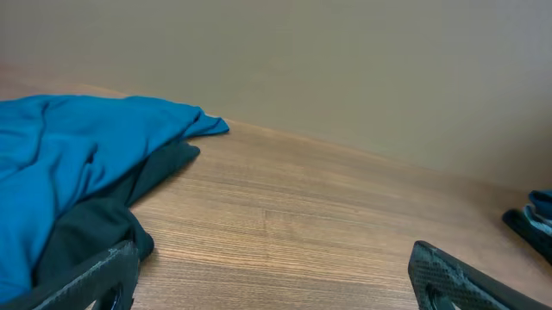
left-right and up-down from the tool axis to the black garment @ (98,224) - left by 16 cm, down by 9 cm
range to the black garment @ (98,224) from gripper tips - 22 cm
